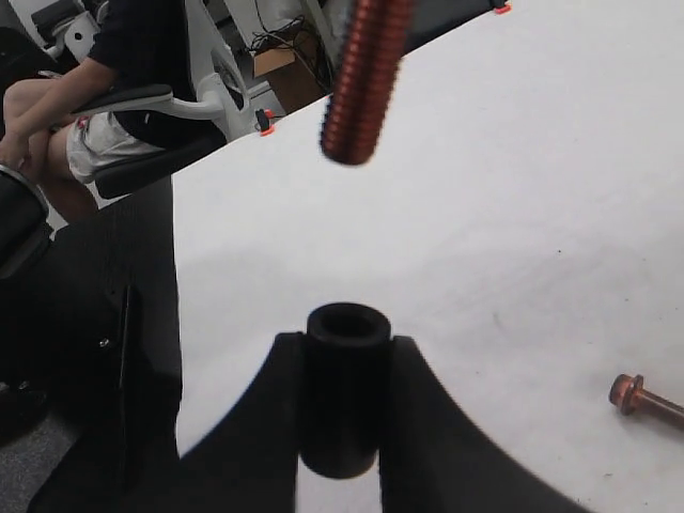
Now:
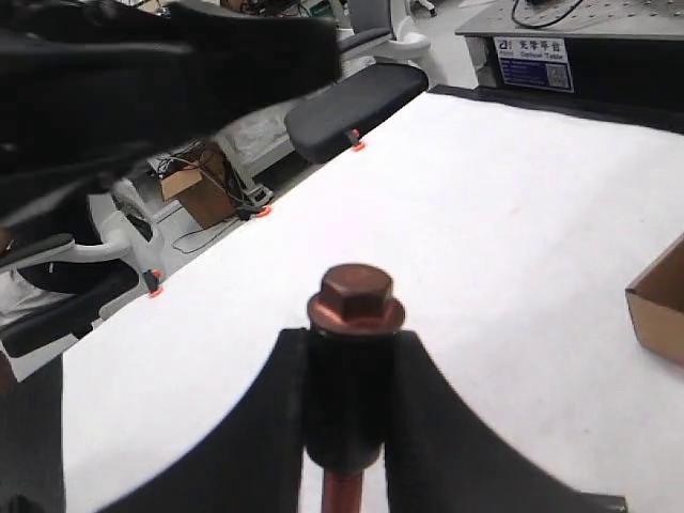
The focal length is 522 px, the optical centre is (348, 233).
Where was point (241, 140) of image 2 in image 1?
[338, 26]
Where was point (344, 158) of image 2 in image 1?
[482, 21]
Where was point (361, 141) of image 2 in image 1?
[507, 4]
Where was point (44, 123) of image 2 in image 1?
moved
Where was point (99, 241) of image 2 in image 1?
[195, 99]
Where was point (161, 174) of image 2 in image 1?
[255, 50]
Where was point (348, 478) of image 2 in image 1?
moved
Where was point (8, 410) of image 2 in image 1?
[117, 217]
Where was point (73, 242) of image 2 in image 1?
[171, 94]
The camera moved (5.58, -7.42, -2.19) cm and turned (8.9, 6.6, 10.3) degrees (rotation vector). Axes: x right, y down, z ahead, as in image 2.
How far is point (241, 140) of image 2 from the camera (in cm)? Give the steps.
Same point in image 1: (338, 26)
Lens distortion: small
Corrected for the turn = (338, 26) rotated by (-8.9, -6.6, -10.3) degrees = (251, 123)
Shift in y = 123 − 140 = -17 px
Pixels from centre = 123 − 233 = -110 px
Depth = (focal length × move down − pixels from centre × move ahead) / shift = (522 × (-7.42) − (-110) × (-2.19)) / (-17) = (-3873.24 − 240.9) / (-17) = -4114.14 / (-17) = 242.0 cm
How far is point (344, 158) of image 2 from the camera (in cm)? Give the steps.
Same point in image 1: (482, 21)
Lens distortion: small
Corrected for the turn = (482, 21) rotated by (-8.9, -6.6, -10.3) degrees = (385, 100)
Shift in y = 100 − 158 = -58 px
Pixels from centre = 100 − 233 = -133 px
Depth = (focal length × move down − pixels from centre × move ahead) / shift = (522 × (-7.42) − (-133) × (-2.19)) / (-58) = (-3873.24 − 291.27) / (-58) = -4164.51 / (-58) = 71.8 cm
